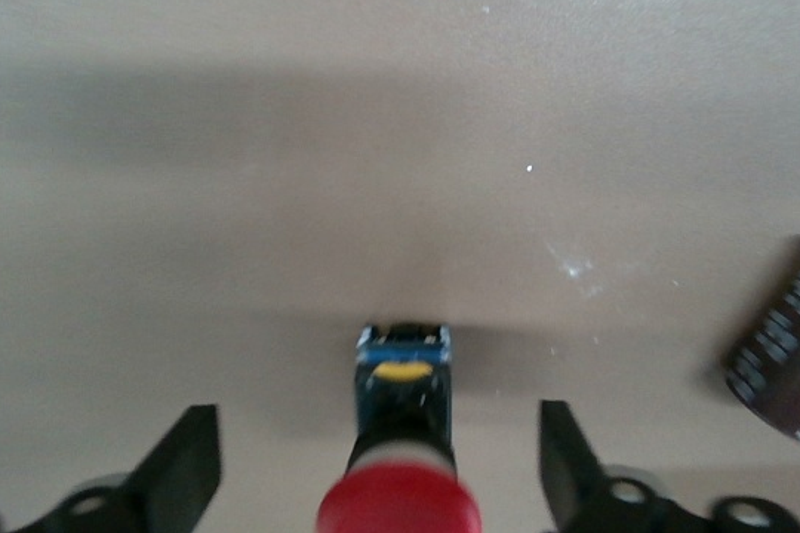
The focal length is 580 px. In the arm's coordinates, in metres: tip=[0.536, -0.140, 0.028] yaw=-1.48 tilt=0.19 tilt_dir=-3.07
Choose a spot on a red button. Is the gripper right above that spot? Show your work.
Red button: at (400, 507)
Spot straight below the gripper: (381, 418)
Offset right in the picture ≈ 0.006 m
Offset up in the picture ≈ 0.002 m
Picture right, in the arm's axes = (cos(yaw), sin(yaw)) = (cos(-1.48), sin(-1.48)) = (0.091, -0.996)
Picture up, in the arm's axes = (-sin(yaw), cos(yaw)) = (0.996, 0.091)
Move = offset right × picture right + offset up × picture up = 0.006 × (0.091, -0.996) + 0.002 × (0.996, 0.091) = (0.003, -0.006) m
Goal = tip + move = (0.536, -0.140) + (0.003, -0.006) = (0.539, -0.146) m
Distance to move = √(0.003² + (-0.006)²) = 0.007 m
Lined up (within 0.02 m)? 0.007 < 0.02, so yes
